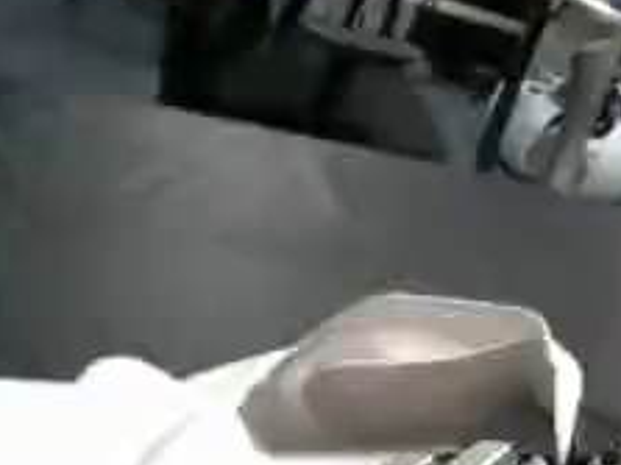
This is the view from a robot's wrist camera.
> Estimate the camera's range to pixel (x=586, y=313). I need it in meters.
0.490 meters
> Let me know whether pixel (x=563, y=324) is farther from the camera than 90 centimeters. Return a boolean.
false
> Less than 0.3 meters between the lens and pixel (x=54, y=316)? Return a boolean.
false
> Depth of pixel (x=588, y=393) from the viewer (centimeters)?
41.8 centimeters
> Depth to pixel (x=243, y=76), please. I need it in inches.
64.2 inches
